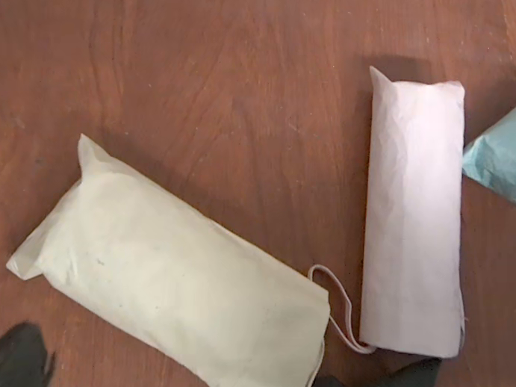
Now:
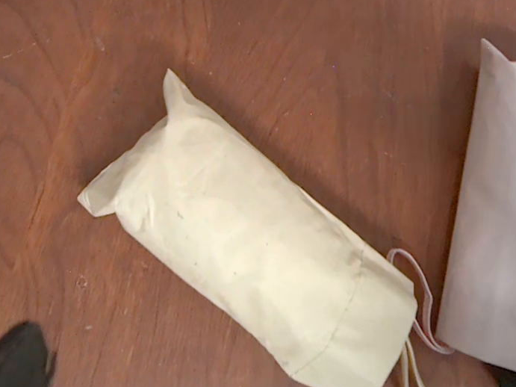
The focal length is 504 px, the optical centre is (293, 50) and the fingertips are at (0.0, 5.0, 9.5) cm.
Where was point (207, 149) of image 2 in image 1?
[121, 199]
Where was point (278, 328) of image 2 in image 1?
[204, 353]
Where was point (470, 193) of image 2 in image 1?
[374, 204]
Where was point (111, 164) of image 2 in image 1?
[36, 229]
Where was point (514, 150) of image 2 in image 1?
[404, 159]
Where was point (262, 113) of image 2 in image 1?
[178, 162]
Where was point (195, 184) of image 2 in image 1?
[112, 232]
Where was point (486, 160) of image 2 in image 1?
[383, 172]
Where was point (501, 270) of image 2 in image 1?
[406, 267]
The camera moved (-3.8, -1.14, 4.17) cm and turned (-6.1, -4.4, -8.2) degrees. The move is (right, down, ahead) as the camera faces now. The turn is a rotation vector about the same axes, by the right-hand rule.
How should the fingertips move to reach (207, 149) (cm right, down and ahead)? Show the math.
Match in image 1: (121, 199)
Lens distortion: small
Corrected for the turn = (121, 199) rotated by (6.1, 4.4, 8.2) degrees = (152, 118)
Shift in x = 152 - 207 = -55 px
Pixels from centre = 152 - 293 = -141 px
Depth = (focal length * move right - pixels from centre * move ahead) / shift = (504 * (-3.8) - (-141) * 4.17) / (-55) = (-1915.2 - (-587.97)) / (-55) = -1327.23 / (-55) = 24.1 cm
Right of the camera: about -4.1 cm
Down from the camera: about 4.4 cm
Offset = (right, down, depth) - fingertips = (-4.1, 4.4, 24.1) - (0.0, 5.0, 9.5) = (-4.1, -0.6, 14.6) cm
Between the fingers? no
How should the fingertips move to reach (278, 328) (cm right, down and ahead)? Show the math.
Match in image 1: (204, 353)
Lens distortion: small
Corrected for the turn = (204, 353) rotated by (6.1, 4.4, 8.2) degrees = (211, 269)
Shift in x = 211 - 278 = -67 px
Pixels from centre = 211 - 293 = -82 px
Depth = (focal length * move right - pixels from centre * move ahead) / shift = (504 * (-3.8) - (-82) * 4.17) / (-67) = (-1915.2 - (-341.94)) / (-67) = -1573.26 / (-67) = 23.5 cm
Right of the camera: about -0.7 cm
Down from the camera: about 12.1 cm
Offset = (right, down, depth) - fingertips = (-0.7, 12.1, 23.5) - (0.0, 5.0, 9.5) = (-0.7, 7.1, 14.0) cm
Between the fingers? no
